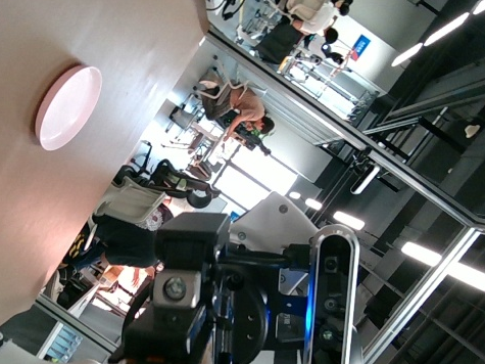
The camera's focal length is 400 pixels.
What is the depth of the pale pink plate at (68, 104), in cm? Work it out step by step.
Real size ≈ 17.7 cm
Edges: (41, 144), (92, 68)
Apparent size = √((92 − 41)² + (144 − 68)²) = 92 px
Depth = focal length × real size ÷ apparent size = 400 × 17.7 ÷ 92 = 77.0 cm
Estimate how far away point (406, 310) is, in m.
1.585
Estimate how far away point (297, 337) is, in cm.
27.2
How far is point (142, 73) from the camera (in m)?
1.056
